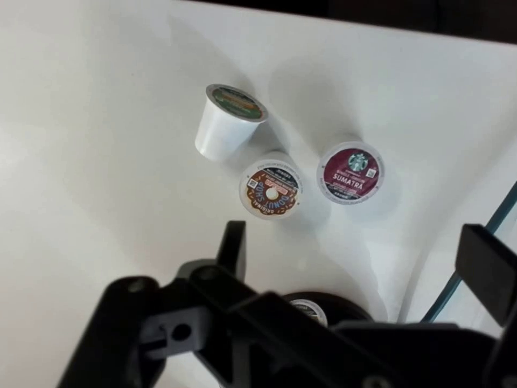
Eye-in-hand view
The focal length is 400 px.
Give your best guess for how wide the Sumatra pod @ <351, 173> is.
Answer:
Probably around 5 cm.
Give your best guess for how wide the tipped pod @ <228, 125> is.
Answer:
Probably around 4 cm.
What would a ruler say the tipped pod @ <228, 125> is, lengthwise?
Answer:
Roughly 6 cm.
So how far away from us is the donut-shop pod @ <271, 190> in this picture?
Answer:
Roughly 30 cm.
